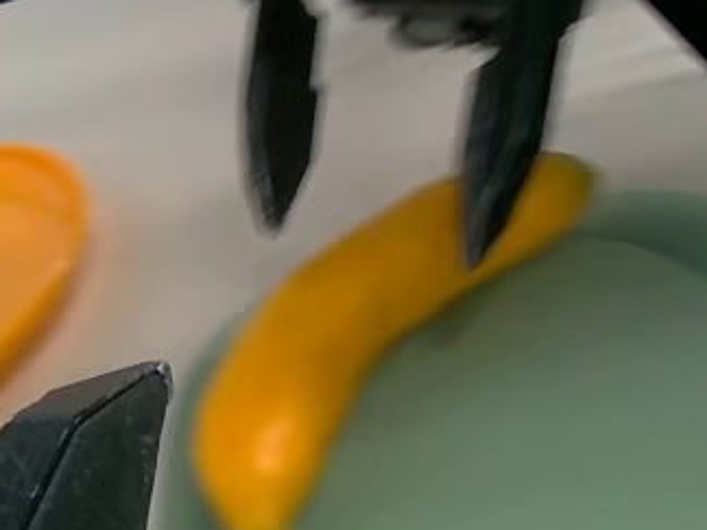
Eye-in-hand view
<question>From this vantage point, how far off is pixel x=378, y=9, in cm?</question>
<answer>25.6 cm</answer>
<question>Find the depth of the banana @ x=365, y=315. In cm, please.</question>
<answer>24.5 cm</answer>
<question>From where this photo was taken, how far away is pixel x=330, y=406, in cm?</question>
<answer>23.5 cm</answer>
